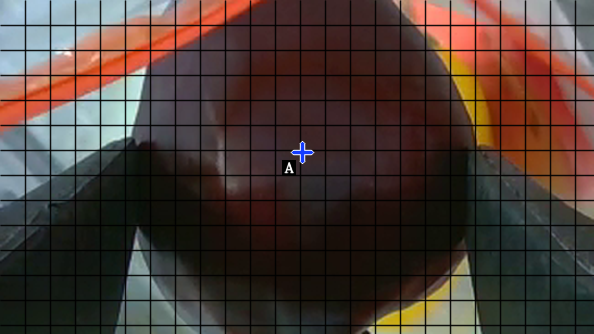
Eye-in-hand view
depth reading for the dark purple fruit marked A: 13 centimetres
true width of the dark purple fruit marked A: 7 centimetres
